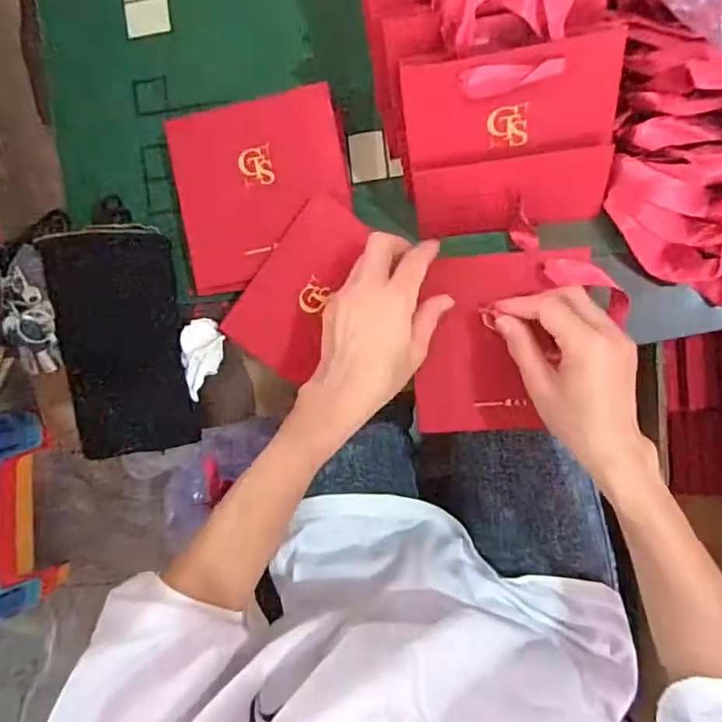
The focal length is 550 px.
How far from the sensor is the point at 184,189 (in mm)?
457

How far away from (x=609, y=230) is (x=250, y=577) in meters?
0.378

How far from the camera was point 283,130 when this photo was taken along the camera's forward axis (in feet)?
1.464

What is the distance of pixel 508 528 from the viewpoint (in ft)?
1.648

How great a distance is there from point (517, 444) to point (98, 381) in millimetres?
378

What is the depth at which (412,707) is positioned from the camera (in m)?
0.322

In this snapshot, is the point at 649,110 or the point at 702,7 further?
the point at 649,110

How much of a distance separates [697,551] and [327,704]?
267 millimetres

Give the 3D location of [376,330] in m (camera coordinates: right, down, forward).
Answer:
(0.011, -0.021, 0.378)

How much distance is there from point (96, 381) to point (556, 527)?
1.415 feet

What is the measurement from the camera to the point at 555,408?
1.256ft

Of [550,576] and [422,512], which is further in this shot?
[422,512]

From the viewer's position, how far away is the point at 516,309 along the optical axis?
0.395 m

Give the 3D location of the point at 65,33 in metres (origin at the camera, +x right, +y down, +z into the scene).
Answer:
(-0.257, -0.285, 0.482)

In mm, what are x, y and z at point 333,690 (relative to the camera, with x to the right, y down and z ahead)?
(-17, 198, 334)

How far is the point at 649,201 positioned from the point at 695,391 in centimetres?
54.6

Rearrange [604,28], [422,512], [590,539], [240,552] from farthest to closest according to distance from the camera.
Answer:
[422,512]
[590,539]
[240,552]
[604,28]

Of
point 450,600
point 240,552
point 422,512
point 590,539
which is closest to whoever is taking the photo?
point 240,552

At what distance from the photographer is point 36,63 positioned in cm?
48.8

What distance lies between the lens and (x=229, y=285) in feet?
1.525

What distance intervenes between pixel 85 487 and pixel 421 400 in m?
0.869

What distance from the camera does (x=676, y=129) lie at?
394 millimetres
